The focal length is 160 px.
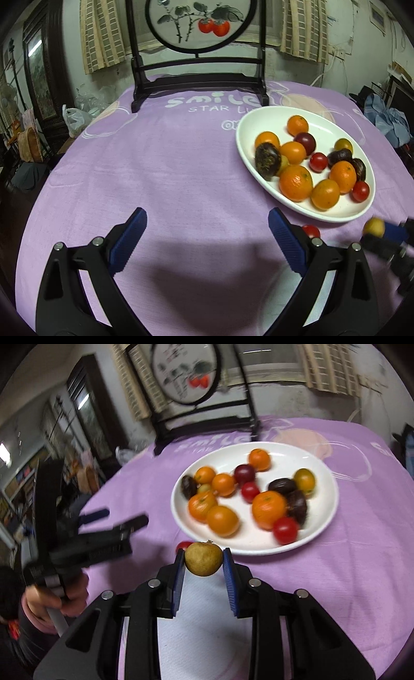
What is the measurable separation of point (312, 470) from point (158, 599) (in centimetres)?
28.1

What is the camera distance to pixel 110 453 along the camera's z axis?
138.7 cm

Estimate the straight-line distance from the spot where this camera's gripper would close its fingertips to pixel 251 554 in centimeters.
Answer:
4.5

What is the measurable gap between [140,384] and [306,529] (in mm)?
625

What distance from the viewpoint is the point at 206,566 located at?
0.353 ft

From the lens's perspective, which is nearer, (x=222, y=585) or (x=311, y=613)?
(x=311, y=613)

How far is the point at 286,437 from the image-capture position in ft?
1.082

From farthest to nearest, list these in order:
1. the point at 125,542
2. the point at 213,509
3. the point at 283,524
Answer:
the point at 213,509
the point at 283,524
the point at 125,542

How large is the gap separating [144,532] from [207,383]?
399mm

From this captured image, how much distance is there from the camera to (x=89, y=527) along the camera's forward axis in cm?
33.1

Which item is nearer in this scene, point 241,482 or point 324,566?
point 324,566

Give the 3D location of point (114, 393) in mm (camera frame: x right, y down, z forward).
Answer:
(-889, -1170, 1037)

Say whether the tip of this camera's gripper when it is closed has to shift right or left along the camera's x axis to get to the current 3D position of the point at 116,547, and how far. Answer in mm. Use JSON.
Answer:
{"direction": "left", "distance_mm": 79}

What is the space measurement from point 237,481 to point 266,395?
0.911m

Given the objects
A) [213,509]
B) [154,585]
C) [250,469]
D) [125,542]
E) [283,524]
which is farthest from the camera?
[250,469]

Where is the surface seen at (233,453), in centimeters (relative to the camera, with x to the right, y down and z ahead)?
(6.0, -12.2, 31.2)

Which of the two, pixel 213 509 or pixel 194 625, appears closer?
pixel 194 625

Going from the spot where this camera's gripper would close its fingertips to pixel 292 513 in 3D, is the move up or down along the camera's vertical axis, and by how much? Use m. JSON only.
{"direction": "up", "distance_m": 0.036}

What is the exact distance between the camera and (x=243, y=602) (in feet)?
0.221

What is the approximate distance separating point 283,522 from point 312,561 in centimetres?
6.2

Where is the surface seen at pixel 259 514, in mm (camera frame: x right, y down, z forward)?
(62, 1, 174)

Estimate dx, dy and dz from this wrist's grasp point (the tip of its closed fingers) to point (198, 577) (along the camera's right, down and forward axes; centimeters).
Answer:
(-0.9, 4.1, 5.0)

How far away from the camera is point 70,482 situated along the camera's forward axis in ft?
8.802

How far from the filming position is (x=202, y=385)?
0.333 m

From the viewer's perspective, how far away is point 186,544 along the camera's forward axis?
189 mm

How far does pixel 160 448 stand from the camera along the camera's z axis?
1.757 feet

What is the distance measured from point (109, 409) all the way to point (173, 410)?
27.87 inches
